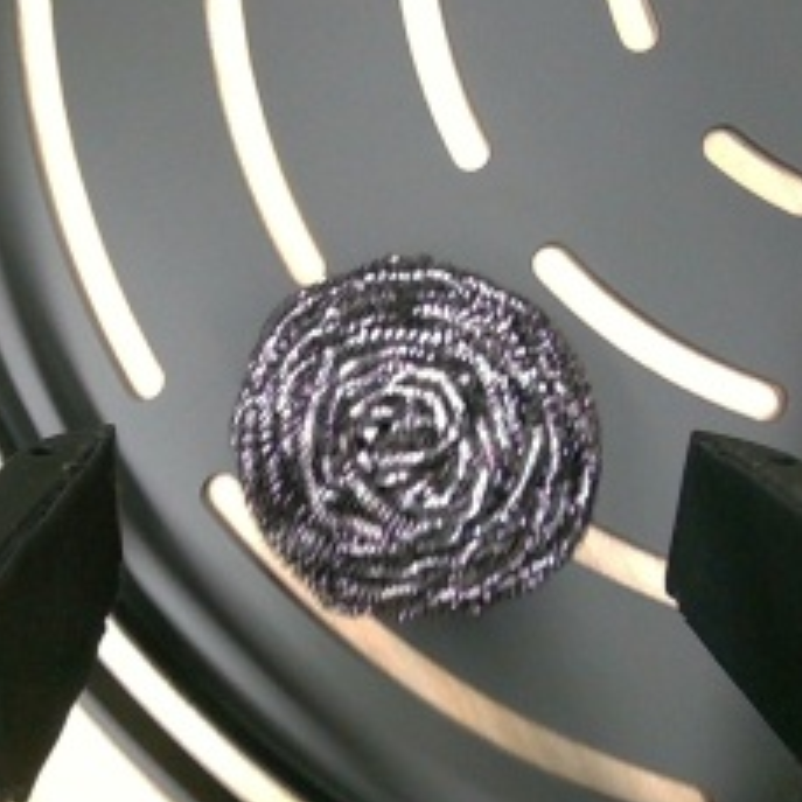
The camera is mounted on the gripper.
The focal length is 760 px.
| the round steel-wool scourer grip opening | 5.6 centimetres |
